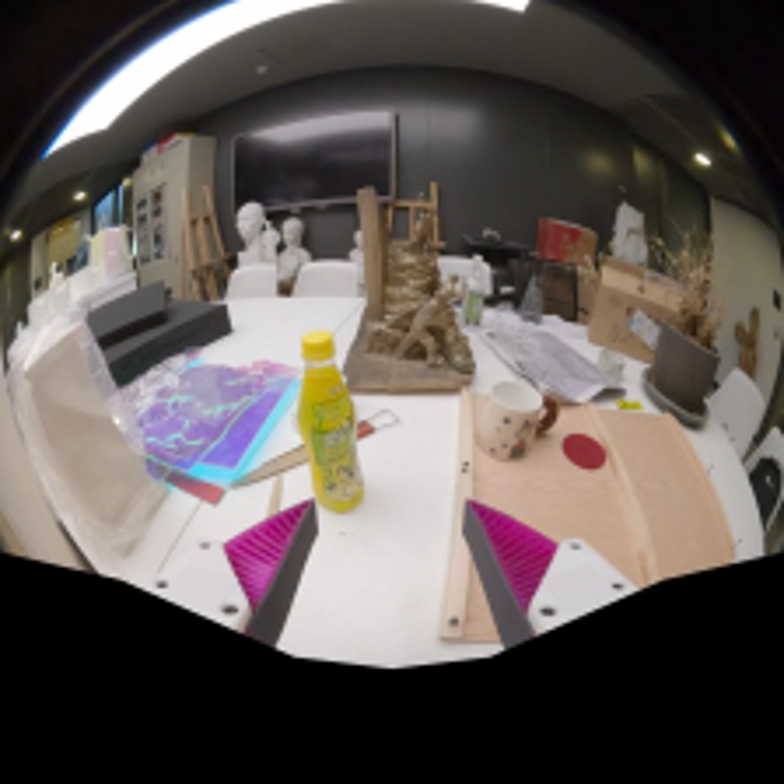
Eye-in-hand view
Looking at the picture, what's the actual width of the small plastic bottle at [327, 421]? roughly 2.3 inches
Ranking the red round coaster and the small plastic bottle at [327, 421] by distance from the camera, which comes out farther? the red round coaster
